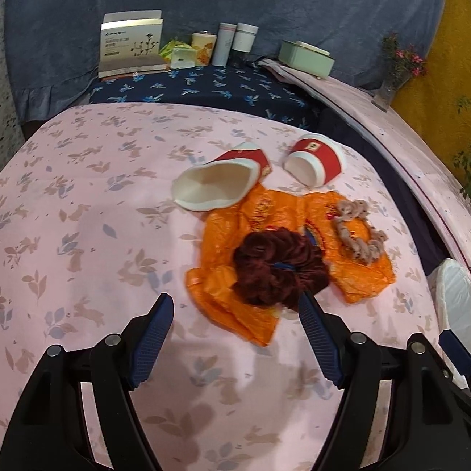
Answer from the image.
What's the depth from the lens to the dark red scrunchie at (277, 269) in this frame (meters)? Around 0.165 meters.
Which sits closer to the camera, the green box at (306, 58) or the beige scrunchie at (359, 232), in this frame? Should be the beige scrunchie.
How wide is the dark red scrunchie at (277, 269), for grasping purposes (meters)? About 0.059 meters.
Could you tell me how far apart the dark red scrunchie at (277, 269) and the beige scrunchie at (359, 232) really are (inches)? Roughly 4.8 inches.
